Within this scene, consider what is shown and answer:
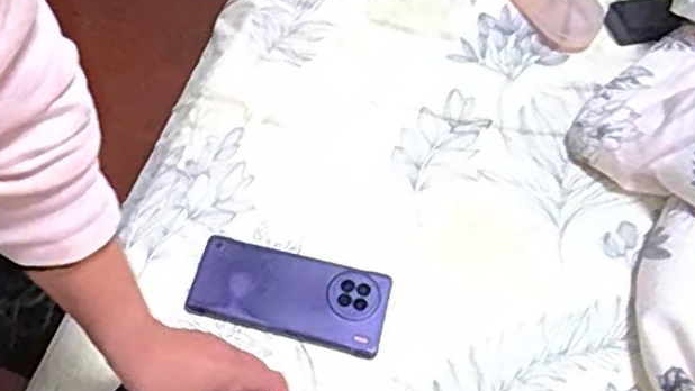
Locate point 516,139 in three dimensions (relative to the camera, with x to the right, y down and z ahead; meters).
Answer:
(0.165, -0.055, 0.769)

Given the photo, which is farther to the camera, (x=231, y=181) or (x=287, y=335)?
(x=231, y=181)

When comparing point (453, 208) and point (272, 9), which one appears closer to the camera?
point (453, 208)

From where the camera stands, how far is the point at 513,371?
0.638m

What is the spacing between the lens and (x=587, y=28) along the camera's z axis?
2.736ft

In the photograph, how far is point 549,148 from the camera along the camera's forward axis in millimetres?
763

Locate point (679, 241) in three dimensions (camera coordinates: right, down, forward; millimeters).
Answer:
(278, 38, 677)

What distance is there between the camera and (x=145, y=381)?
48.1 centimetres

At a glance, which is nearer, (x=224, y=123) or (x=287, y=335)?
(x=287, y=335)

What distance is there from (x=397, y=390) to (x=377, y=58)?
36.4cm

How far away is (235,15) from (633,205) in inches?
18.43

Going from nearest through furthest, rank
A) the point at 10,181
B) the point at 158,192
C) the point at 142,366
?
1. the point at 10,181
2. the point at 142,366
3. the point at 158,192

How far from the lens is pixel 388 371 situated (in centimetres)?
63.2

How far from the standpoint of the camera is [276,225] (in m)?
0.693

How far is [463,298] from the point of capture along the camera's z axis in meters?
0.673

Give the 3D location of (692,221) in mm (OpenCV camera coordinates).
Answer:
(294, 22, 692)

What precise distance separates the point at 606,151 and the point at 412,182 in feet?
0.582

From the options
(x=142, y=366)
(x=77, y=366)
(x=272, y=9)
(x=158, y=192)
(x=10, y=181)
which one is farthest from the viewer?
(x=272, y=9)

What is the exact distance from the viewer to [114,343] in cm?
46.5

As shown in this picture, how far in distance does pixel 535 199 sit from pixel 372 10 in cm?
28.5

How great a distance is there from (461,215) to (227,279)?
0.743 ft

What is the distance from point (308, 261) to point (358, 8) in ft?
1.086

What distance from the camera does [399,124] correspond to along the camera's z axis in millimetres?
770
